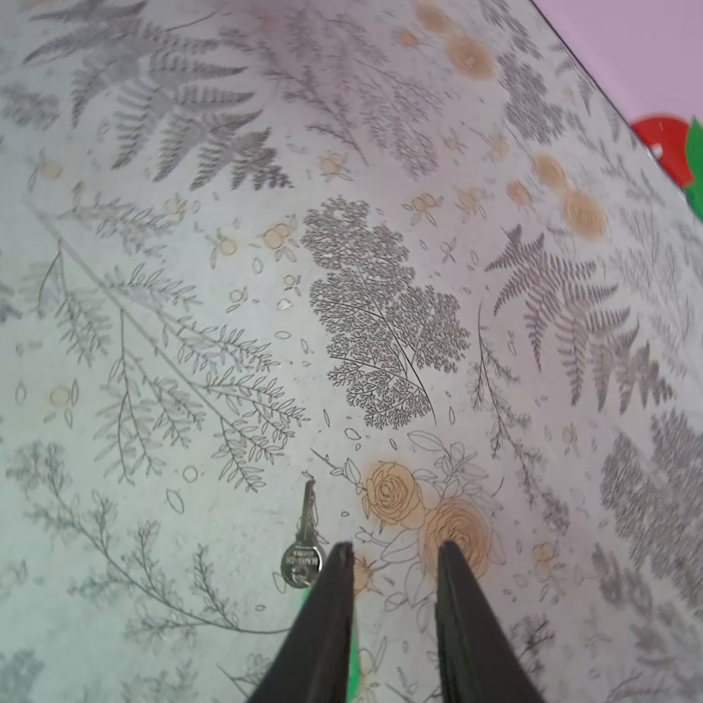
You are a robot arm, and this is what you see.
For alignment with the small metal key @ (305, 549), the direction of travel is left.
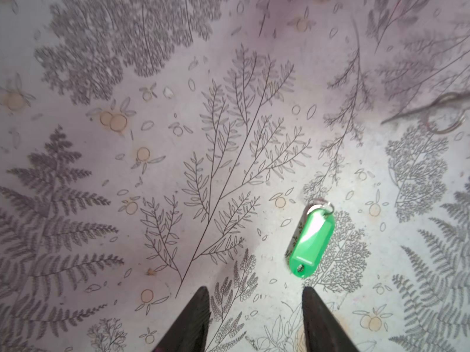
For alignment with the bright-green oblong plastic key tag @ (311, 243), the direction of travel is right.
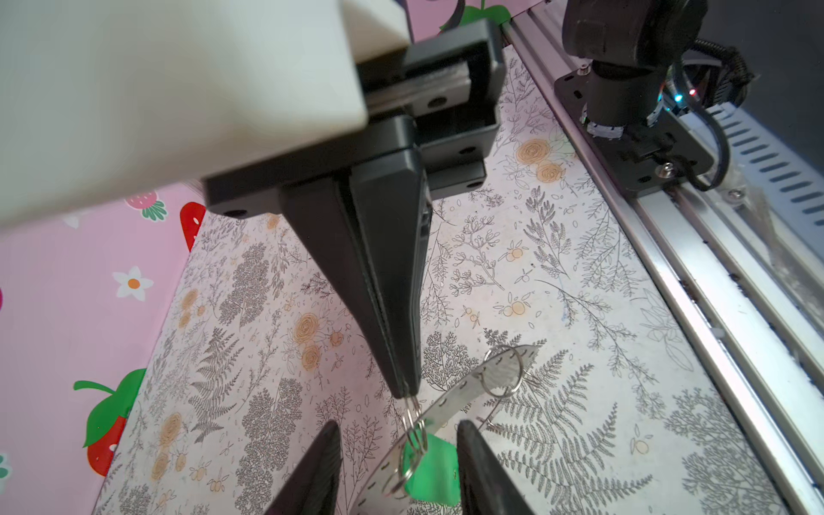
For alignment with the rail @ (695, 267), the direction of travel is right.
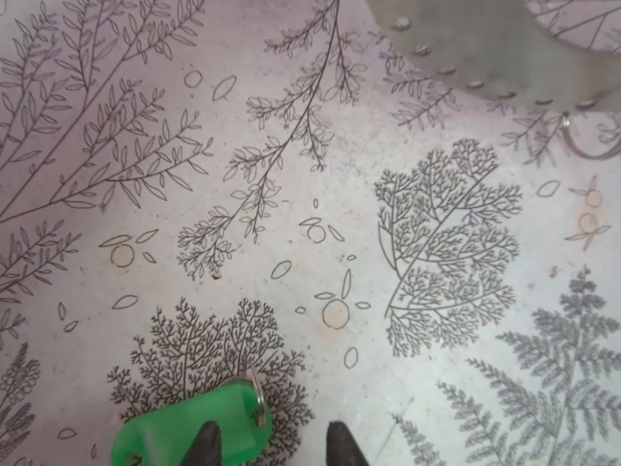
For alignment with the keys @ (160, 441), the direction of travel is left.
